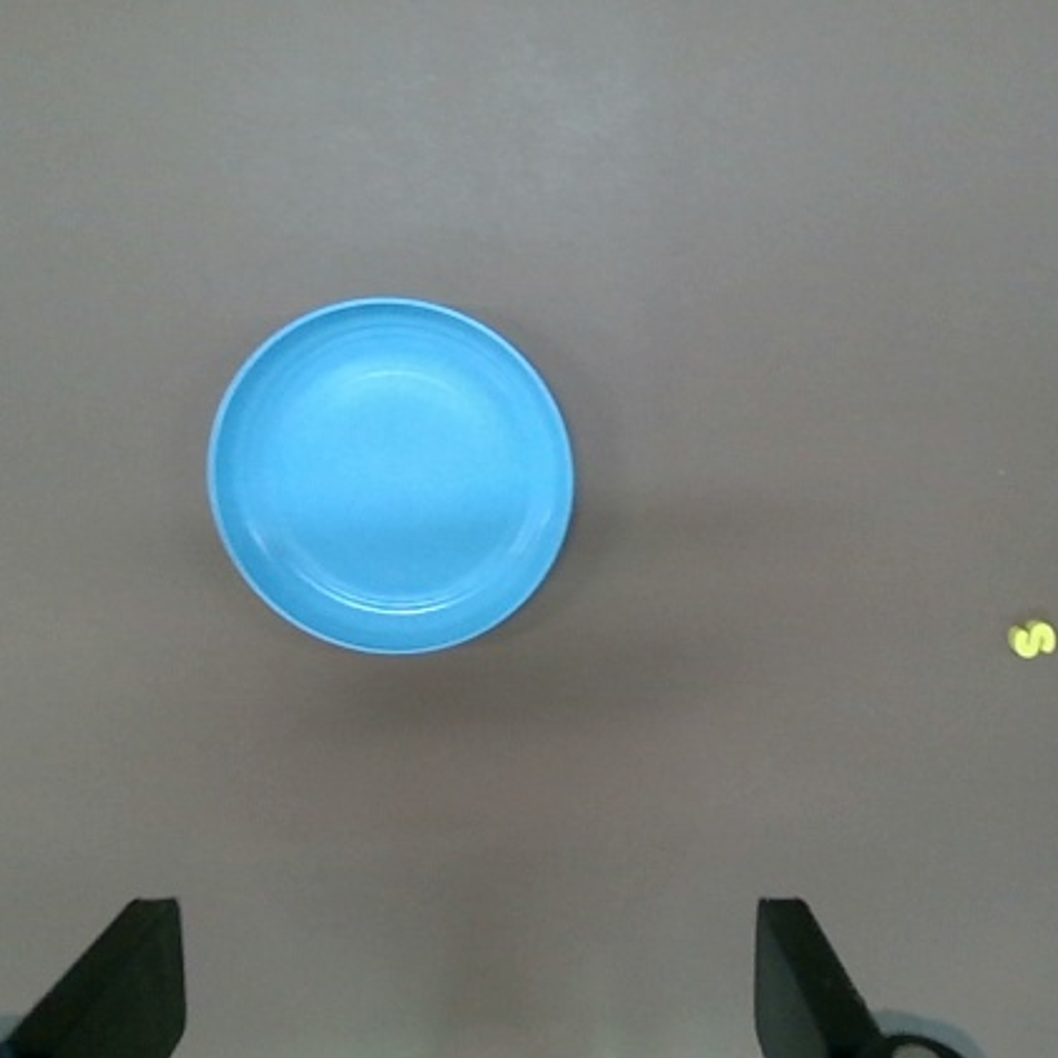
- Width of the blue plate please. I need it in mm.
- around 196 mm
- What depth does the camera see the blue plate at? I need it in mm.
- around 540 mm
